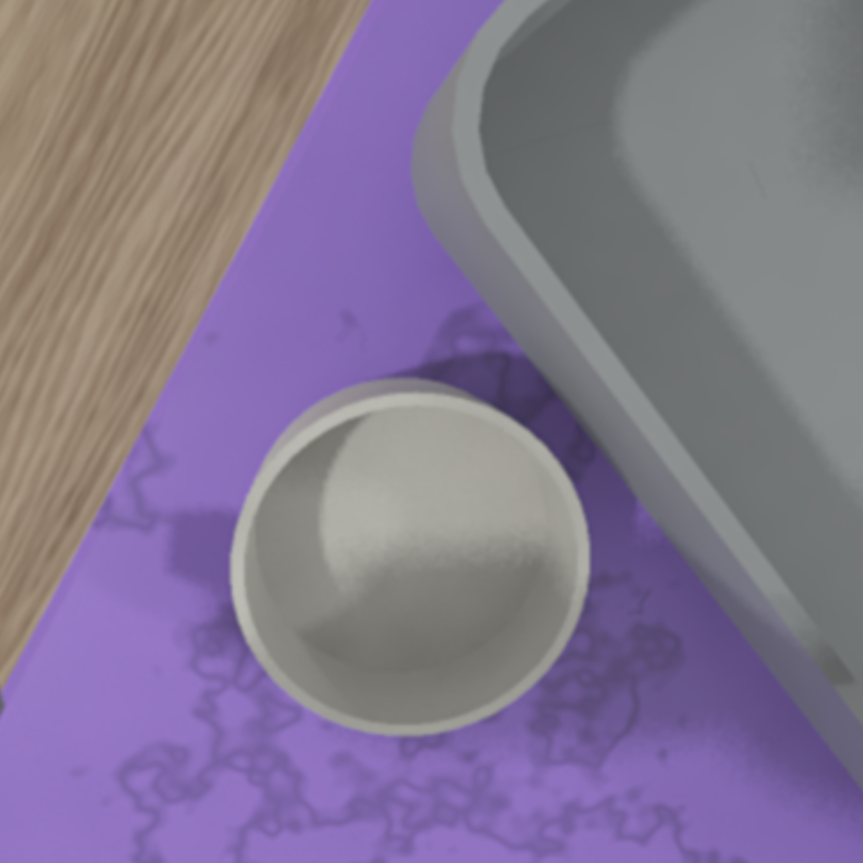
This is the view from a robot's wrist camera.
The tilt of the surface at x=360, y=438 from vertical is 90 deg.
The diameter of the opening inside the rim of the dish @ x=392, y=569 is 4.8cm.
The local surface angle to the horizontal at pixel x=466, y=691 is 88 deg.
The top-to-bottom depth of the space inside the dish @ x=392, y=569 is 1.7cm.
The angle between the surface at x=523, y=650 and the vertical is 2 deg.
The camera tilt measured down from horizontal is 78 deg.
